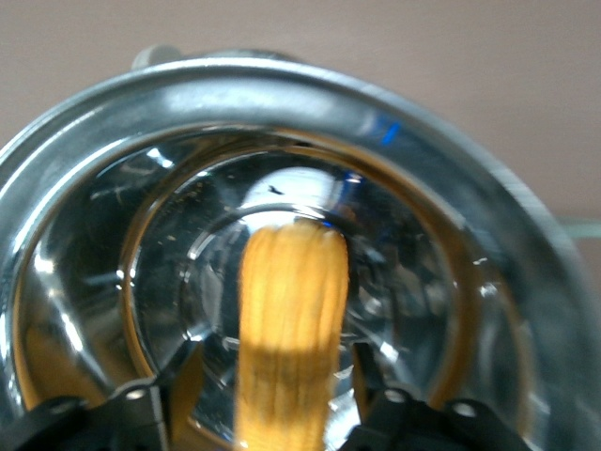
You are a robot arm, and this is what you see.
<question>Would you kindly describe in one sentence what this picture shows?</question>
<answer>A robotic gripper is positioned around a yellow ear of corn above a shiny, round metal vessel on a plain, brownish surface.</answer>
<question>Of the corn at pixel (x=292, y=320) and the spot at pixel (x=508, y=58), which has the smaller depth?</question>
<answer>the corn at pixel (x=292, y=320)</answer>
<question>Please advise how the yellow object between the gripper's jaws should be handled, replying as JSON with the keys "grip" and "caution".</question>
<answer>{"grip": "close the jaws evenly on both sides", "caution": "use moderate force to avoid crushing the surface"}</answer>
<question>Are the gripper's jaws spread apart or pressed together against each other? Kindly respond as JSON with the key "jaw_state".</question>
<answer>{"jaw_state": "spread apart"}</answer>
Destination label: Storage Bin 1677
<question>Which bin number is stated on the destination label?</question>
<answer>Bin 1677</answer>
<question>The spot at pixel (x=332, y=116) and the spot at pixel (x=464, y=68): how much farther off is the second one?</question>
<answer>around 10 cm</answer>
